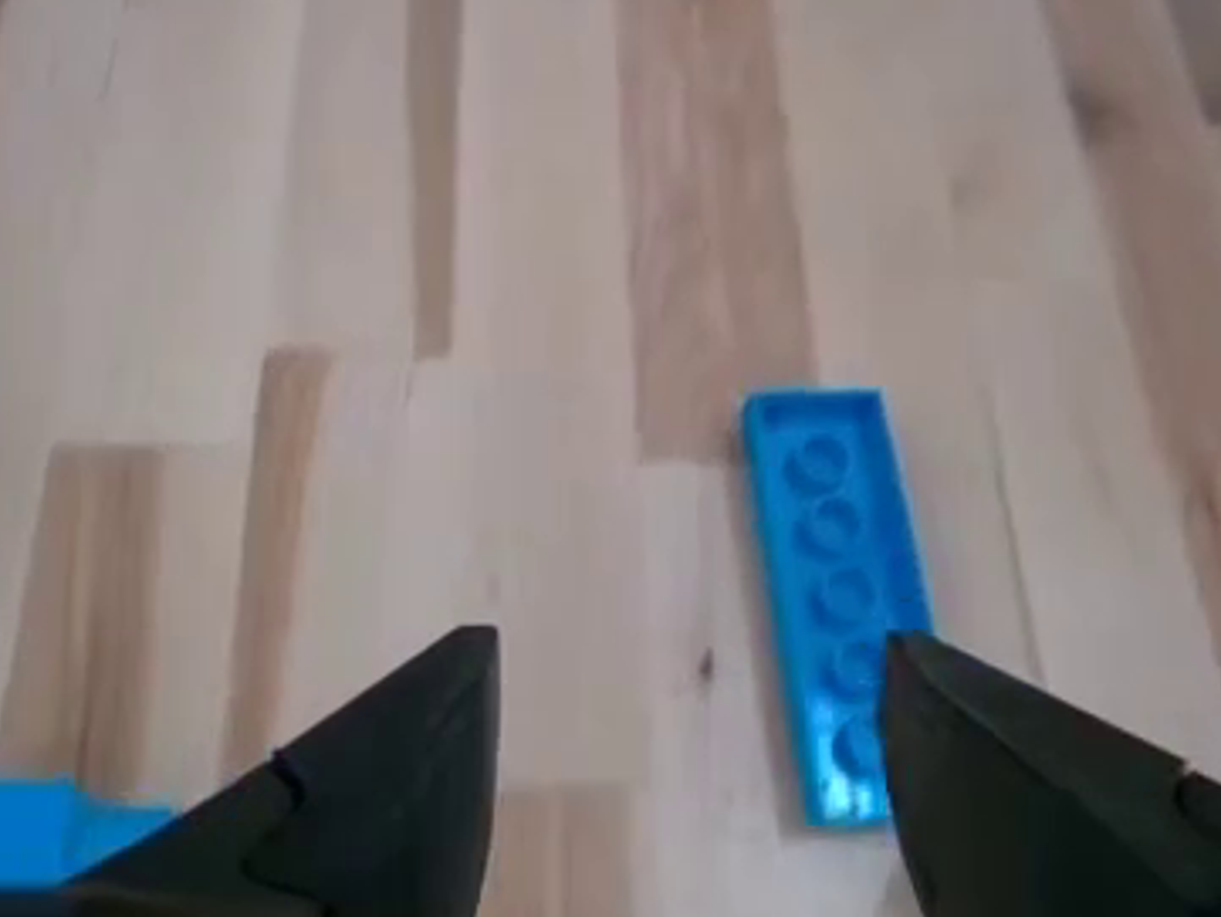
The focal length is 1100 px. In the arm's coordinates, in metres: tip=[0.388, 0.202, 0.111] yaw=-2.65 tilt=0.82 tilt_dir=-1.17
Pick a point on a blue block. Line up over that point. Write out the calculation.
Blue block: at (833, 516)
Spot straight below the gripper: (582, 848)
Error right in the picture: about 0.055 m
Error up in the picture: about 0.071 m
Picture right, in the arm's axes = (cos(yaw), sin(yaw)) = (cos(-2.65), sin(-2.65)) = (-0.882, -0.472)
Picture up, in the arm's axes = (-sin(yaw), cos(yaw)) = (0.472, -0.882)
Move = error right * picture right + error up * picture up = 0.055 * (-0.882, -0.472) + 0.071 * (0.472, -0.882) = (-0.015, -0.089) m
Goal = tip + move = (0.388, 0.202) + (-0.015, -0.089) = (0.373, 0.113) m
Length of the move = sqrt((-0.015)^2 + (-0.089)^2) = 0.090 m
Lined up already (within 0.02 m)? 0.090 >= 0.02, so no
